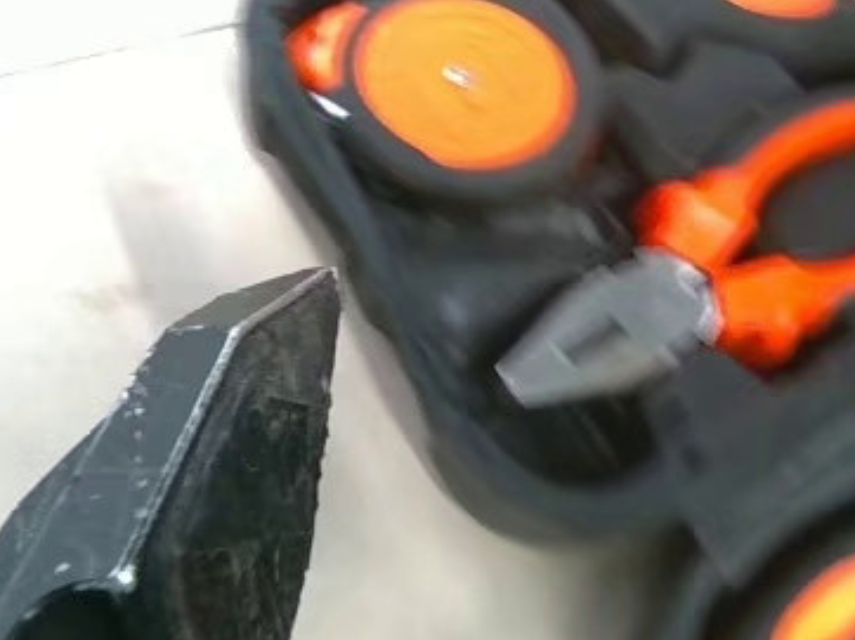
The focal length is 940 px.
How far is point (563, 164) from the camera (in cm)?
17.6
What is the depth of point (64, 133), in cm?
19.0
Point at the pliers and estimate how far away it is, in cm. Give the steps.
Position in the image: (629, 317)
Edge pixels: (664, 185), (788, 360)
Apparent size = sqrt((788 - 664)^2 + (360 - 185)^2) = 214 px
Real size ≈ 4.2 cm
Distance = focal length * real size / apparent size = 940 * 4.2 / 214 = 18.4 cm
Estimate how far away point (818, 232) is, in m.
0.20
